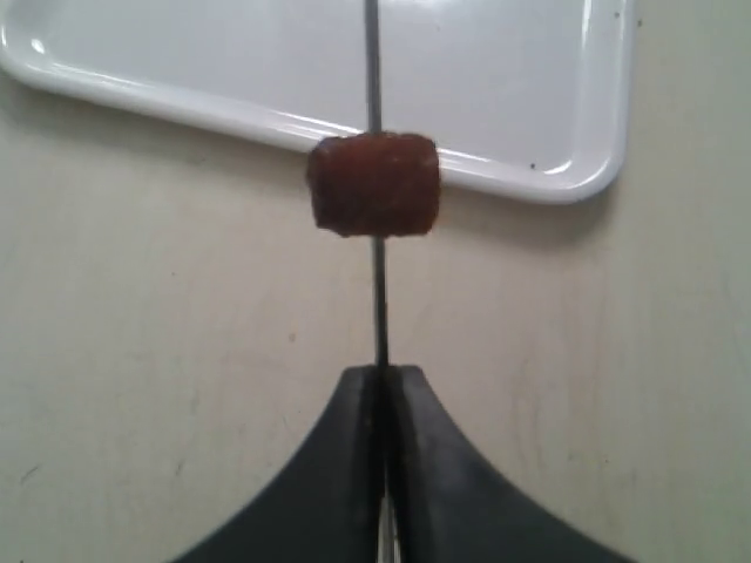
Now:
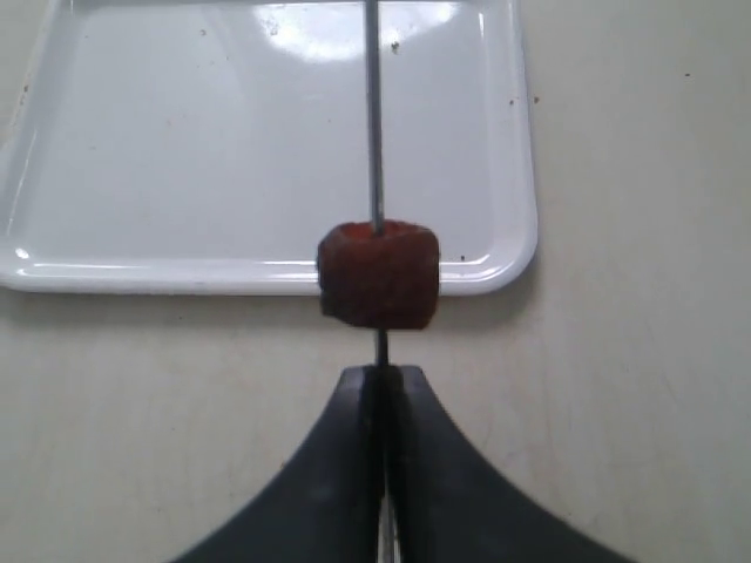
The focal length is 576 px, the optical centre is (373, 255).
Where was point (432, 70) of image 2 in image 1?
out of view
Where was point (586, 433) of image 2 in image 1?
[638, 376]
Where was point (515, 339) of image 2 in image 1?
[577, 262]
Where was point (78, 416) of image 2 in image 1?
[65, 235]
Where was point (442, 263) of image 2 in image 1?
[511, 164]
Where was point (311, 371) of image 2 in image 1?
[342, 246]
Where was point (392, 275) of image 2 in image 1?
moved
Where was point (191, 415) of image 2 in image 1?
[197, 263]
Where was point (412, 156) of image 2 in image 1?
[497, 48]
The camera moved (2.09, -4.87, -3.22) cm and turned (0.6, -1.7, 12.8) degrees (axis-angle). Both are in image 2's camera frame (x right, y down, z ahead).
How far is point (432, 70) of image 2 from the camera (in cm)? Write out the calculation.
Match in image 1: out of view, so can't triangulate
Depth by eye ≈ 30.1 cm
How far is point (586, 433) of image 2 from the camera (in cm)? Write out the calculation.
Match in image 1: (638, 376)
Lens distortion: small
With the camera's turn undone = (638, 376) rotated by (-0.6, 1.7, -12.8) degrees = (681, 319)
Parallax in y = 319 - 433 = -114 px
Pixels from centre = 319 - 255 = 64 px
Depth = (focal length * move down - pixels from centre * move ahead) / parallax = (576 * (-4.87) - 64 * (-3.22)) / (-114) = (-2805.12 - (-206.08)) / (-114) = -2599.04 / (-114) = 22.8 cm
